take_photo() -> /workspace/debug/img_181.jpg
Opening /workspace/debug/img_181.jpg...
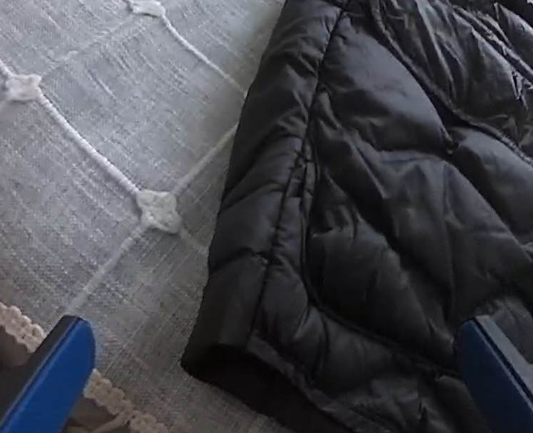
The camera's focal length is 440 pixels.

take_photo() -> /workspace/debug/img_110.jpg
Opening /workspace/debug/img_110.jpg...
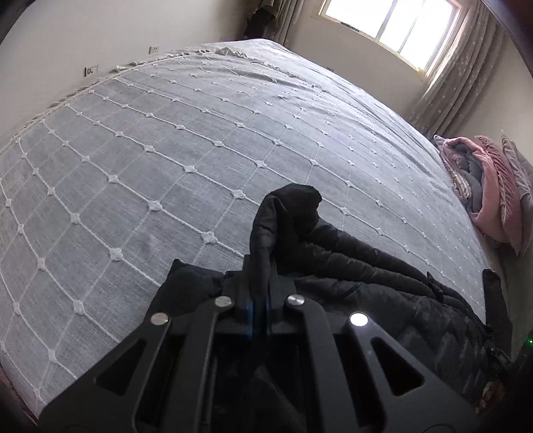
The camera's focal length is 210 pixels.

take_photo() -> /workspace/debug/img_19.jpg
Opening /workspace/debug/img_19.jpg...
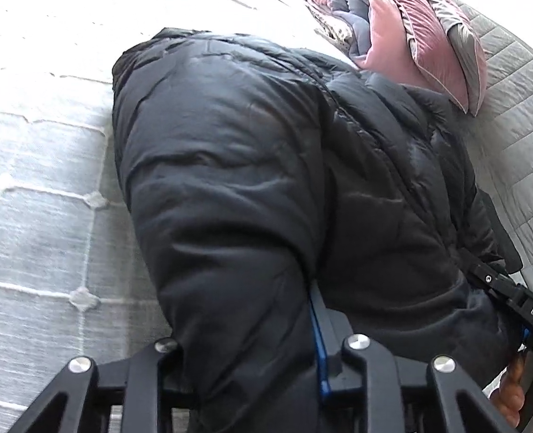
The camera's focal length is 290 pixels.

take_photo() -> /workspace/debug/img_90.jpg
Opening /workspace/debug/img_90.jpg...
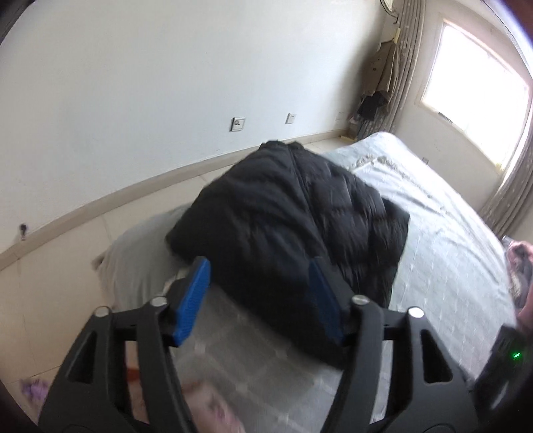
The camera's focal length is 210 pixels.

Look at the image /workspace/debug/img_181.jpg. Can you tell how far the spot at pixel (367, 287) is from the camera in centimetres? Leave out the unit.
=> 14.6
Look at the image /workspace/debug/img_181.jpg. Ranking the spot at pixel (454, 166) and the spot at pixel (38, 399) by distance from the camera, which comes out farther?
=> spot at pixel (454, 166)
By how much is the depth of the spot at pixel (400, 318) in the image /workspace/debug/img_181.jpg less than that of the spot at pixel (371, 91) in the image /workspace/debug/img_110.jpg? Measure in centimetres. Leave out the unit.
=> 138.7
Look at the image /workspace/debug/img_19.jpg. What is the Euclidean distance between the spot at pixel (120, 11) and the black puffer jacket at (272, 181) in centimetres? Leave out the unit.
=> 40.5
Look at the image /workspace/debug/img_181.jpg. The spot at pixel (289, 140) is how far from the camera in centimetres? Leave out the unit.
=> 16.0
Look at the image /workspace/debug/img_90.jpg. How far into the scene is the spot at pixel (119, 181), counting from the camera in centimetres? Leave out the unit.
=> 79.3
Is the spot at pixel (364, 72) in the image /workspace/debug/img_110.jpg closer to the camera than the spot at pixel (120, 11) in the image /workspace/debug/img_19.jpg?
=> no
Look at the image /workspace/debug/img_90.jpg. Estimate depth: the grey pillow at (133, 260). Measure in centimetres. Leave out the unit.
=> 21.7
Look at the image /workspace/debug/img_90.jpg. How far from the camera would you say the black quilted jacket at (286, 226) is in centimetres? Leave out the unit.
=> 18.6
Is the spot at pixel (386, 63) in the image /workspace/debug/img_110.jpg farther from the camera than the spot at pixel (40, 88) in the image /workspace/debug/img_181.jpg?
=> yes
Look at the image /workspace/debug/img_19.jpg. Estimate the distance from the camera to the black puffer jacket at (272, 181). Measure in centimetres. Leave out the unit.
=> 10.9
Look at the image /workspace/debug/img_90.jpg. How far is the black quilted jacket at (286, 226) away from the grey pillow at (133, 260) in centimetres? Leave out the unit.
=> 19.1
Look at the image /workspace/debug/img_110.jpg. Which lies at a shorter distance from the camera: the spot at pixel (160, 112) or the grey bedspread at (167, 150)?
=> grey bedspread at (167, 150)
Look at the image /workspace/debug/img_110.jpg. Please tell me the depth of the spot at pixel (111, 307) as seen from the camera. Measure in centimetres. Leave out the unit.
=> 12.7
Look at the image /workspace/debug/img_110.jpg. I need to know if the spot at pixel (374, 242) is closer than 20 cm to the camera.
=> no
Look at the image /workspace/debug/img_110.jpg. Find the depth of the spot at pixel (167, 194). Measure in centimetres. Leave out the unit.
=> 21.0
